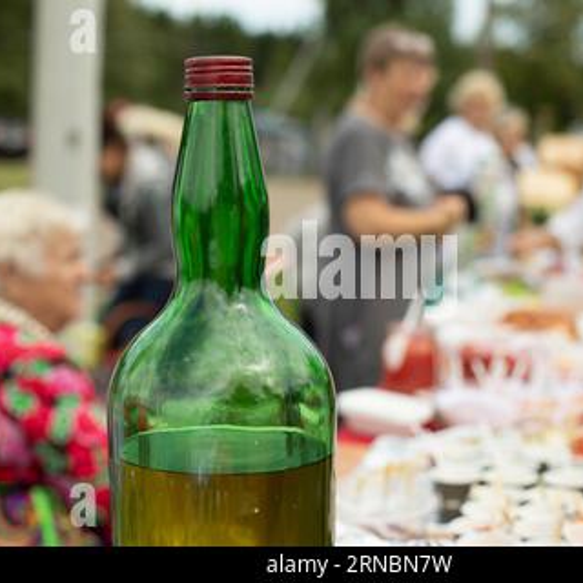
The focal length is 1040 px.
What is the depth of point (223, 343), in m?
0.720
